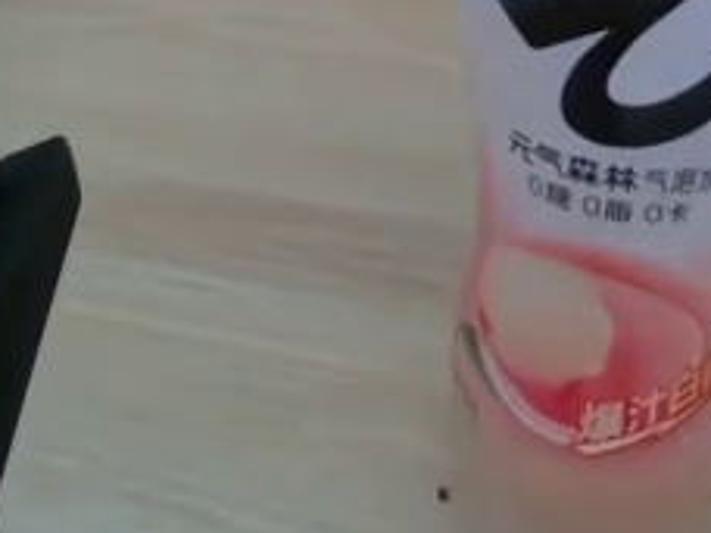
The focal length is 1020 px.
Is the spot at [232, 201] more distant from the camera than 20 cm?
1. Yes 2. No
1. Yes

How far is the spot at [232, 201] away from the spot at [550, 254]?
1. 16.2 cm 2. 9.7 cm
1. 16.2 cm

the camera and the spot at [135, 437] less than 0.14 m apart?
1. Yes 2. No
2. No

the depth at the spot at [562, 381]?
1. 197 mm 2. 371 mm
1. 197 mm

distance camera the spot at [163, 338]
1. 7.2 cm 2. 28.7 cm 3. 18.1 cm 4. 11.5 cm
2. 28.7 cm

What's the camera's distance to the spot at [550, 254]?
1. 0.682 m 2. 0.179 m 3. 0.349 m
2. 0.179 m

